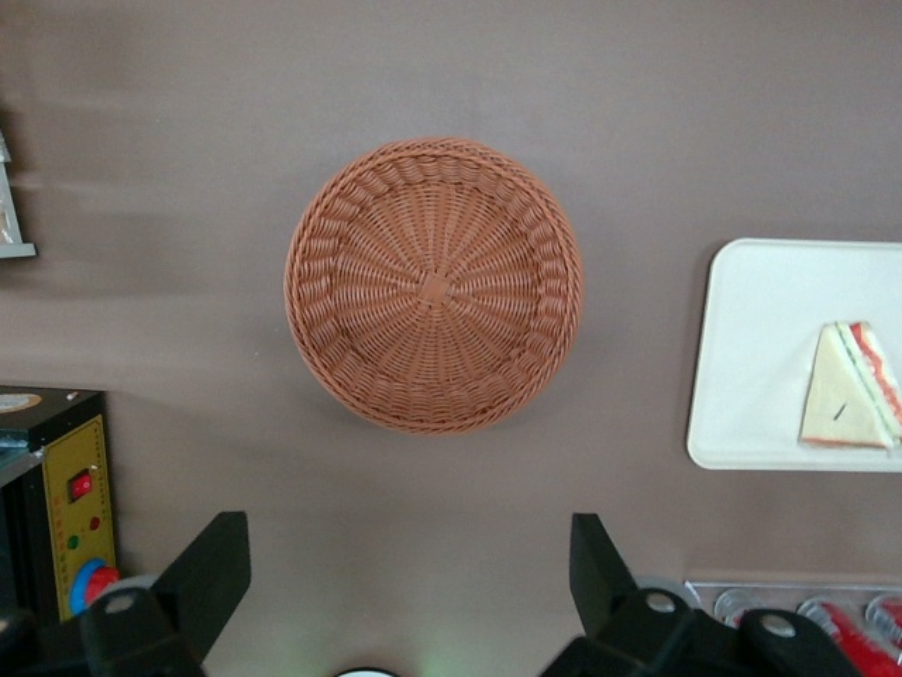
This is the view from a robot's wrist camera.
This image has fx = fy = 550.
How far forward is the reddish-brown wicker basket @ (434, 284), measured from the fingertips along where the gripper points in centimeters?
Measured along the approach axis, the fingertips are short of the reddish-brown wicker basket by 42.7 centimetres.
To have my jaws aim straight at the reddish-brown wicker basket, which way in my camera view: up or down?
In my own camera frame, to point at the reddish-brown wicker basket I have to go up.
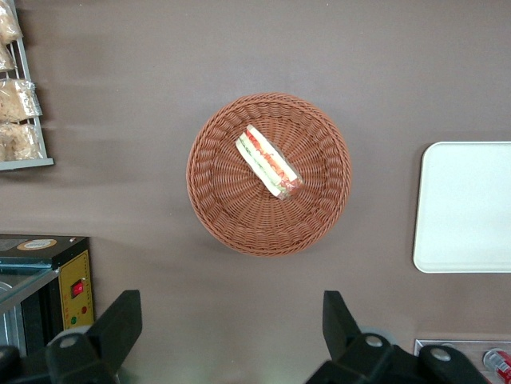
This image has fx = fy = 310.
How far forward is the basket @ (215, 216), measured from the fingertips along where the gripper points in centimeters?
Measured along the approach axis, the fingertips are short of the basket by 42.2 centimetres.
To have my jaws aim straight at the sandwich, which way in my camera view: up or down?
In my own camera frame, to point at the sandwich I have to go up.
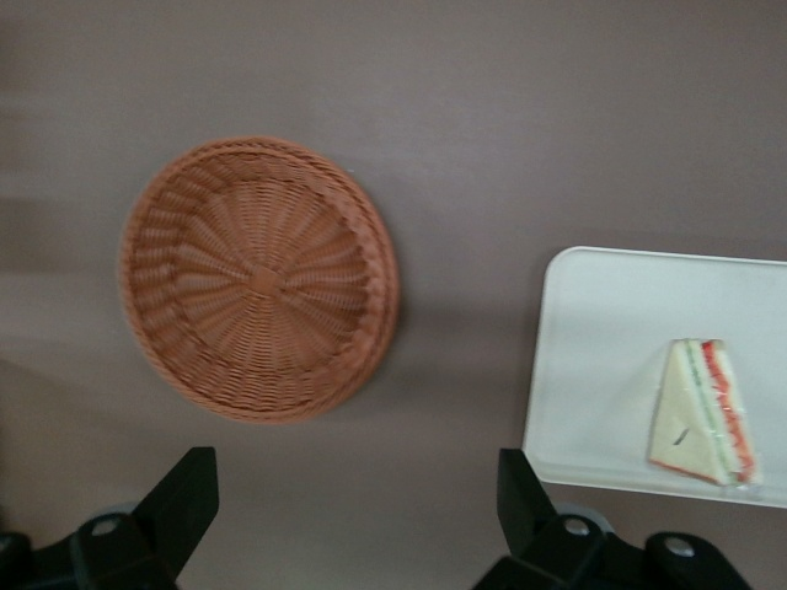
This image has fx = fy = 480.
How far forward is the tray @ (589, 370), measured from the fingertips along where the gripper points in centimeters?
Measured along the approach axis, the fingertips are short of the tray @ (589, 370) by 34.3 centimetres.
